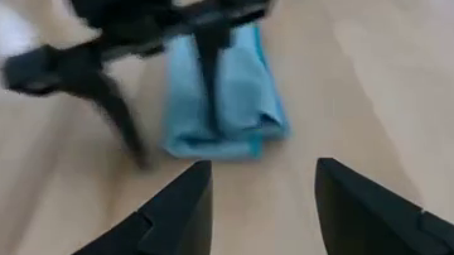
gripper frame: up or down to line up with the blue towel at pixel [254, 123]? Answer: down
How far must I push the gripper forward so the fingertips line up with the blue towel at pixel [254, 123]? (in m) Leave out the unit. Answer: 0.168
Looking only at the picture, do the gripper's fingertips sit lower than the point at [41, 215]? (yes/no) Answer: no
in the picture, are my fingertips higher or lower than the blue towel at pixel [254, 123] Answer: lower
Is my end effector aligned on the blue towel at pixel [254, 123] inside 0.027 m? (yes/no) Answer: no
